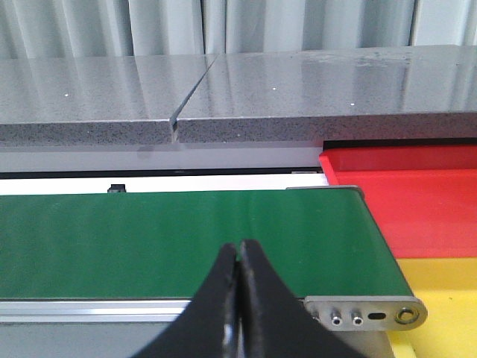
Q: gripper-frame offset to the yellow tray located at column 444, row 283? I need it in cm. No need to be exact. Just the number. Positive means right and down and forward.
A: [+19, +14, +18]
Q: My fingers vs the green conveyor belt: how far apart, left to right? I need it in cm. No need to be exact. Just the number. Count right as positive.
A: -10
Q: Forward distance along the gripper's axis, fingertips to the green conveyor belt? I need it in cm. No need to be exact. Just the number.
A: 17
